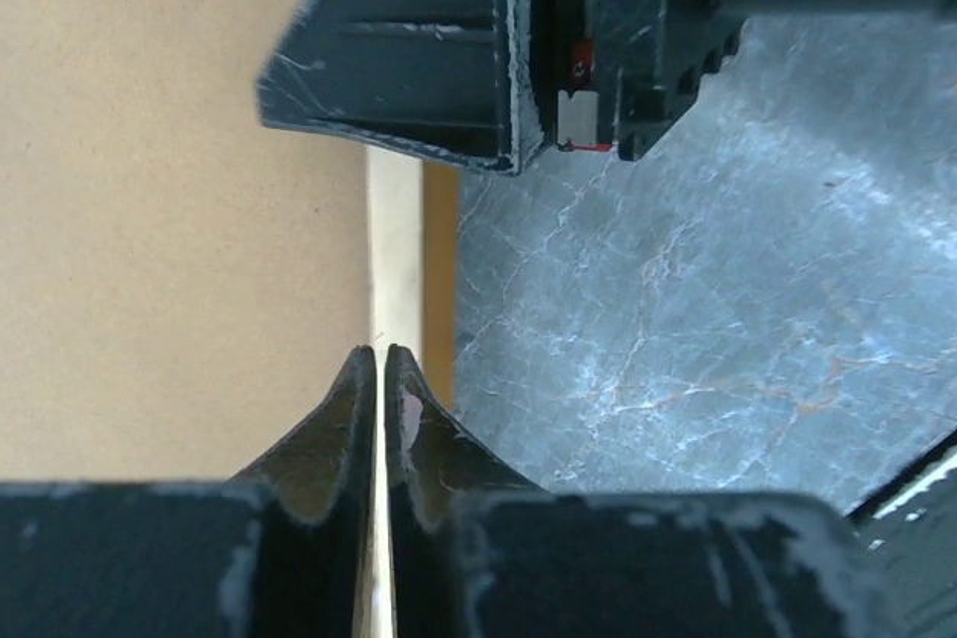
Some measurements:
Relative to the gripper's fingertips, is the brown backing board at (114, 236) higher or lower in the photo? higher
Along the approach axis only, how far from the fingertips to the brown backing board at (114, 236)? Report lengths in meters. 0.128 m
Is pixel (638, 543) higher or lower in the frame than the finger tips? lower
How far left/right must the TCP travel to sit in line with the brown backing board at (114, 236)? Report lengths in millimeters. left: 124 mm
